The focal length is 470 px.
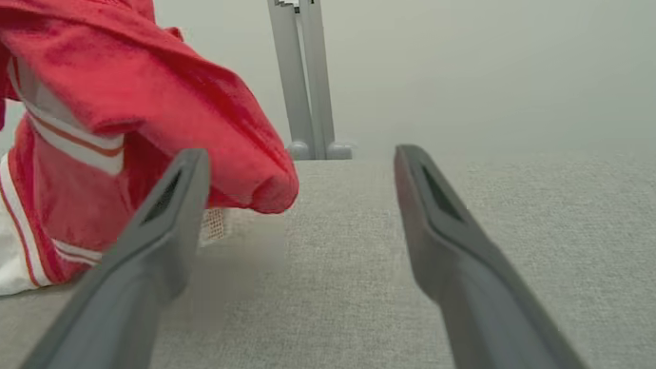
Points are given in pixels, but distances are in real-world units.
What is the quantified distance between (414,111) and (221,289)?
493 millimetres

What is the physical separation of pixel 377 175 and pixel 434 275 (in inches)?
13.40

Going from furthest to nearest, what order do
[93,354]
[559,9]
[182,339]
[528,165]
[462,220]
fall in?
[559,9] > [528,165] > [182,339] > [462,220] > [93,354]

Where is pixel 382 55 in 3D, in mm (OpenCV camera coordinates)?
(81, -190, 684)

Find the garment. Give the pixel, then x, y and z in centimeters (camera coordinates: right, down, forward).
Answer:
(93, 77), at (-8.4, -3.8, 15.9)

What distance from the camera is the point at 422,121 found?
2.401 ft

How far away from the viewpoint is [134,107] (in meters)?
0.162

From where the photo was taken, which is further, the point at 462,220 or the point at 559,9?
the point at 559,9

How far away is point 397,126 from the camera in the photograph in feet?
2.438

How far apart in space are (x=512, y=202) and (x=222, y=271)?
0.222 meters

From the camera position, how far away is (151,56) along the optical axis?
16.9 cm

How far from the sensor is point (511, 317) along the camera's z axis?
72mm

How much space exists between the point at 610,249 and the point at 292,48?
0.514 meters

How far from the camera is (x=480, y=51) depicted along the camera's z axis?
26.05 inches

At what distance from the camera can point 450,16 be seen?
2.101ft

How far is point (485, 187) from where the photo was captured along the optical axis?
0.395 metres

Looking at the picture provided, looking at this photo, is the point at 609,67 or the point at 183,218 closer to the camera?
the point at 183,218

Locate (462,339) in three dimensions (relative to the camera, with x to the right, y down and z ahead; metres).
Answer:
(0.020, 0.024, 0.078)
